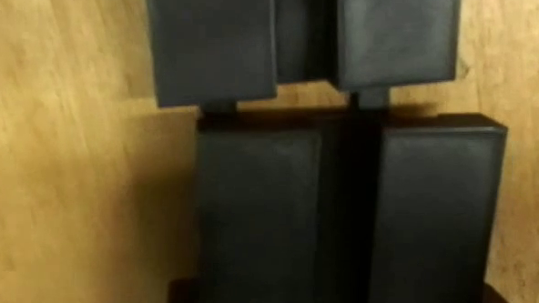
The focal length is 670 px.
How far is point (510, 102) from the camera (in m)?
0.160
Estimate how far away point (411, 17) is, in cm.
12.8
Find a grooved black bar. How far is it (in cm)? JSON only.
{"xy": [442, 151], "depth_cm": 12.9}
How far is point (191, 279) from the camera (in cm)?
15.9
